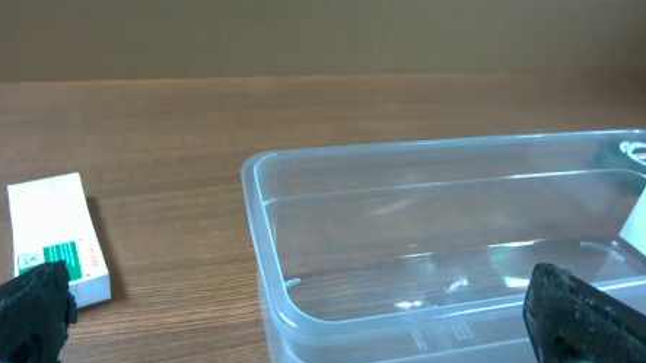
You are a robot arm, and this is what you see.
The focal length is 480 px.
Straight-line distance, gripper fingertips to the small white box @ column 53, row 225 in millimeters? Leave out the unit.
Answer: 282
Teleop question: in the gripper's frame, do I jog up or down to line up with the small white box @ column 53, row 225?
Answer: down
